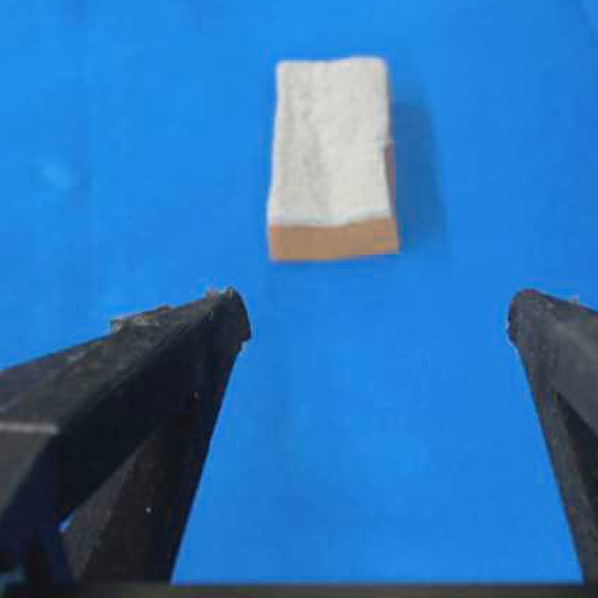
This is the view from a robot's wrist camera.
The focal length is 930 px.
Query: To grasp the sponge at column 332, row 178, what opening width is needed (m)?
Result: about 0.055 metres
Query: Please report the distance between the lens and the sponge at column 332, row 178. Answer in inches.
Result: about 16.7 inches
